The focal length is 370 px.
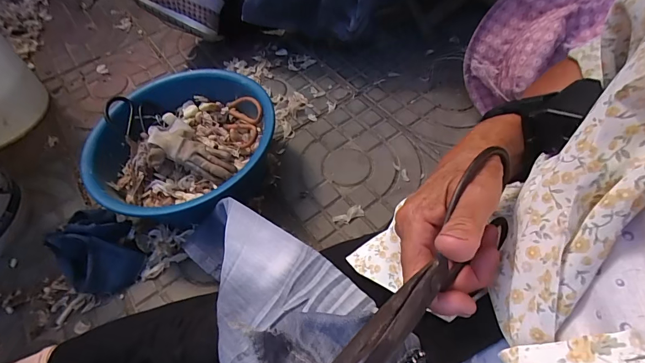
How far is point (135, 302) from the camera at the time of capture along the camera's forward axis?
62.7 centimetres

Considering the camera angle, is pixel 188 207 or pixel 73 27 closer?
pixel 188 207

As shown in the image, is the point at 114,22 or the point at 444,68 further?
the point at 114,22

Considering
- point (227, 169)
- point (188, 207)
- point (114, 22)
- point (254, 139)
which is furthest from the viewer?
point (114, 22)

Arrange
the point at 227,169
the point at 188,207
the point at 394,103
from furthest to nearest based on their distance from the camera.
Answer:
the point at 394,103 → the point at 227,169 → the point at 188,207

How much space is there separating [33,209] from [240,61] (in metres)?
0.548

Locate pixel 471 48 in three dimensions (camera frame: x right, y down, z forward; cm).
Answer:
(26.7, -23.9, 66.1)

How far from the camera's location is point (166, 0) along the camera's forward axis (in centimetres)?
83.9

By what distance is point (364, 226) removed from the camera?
66.1 cm

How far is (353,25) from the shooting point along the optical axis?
2.495 ft

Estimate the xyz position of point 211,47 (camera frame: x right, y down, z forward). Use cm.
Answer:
(-29.4, -35.5, 97.1)

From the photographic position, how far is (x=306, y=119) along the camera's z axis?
80.6cm

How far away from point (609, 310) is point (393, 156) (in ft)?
1.848

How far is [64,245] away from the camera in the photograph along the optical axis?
60.4 centimetres

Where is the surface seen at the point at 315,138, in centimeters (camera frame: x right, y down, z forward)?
(-1.5, -9.0, 77.5)

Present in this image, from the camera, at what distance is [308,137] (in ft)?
2.558

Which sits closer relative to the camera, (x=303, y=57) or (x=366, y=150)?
(x=366, y=150)

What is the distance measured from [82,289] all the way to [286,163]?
0.415 meters

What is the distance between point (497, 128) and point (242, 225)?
309 mm

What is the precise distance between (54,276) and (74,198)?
0.167m

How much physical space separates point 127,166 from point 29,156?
13.45 inches

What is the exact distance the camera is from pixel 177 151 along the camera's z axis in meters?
0.614

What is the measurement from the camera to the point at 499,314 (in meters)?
0.238
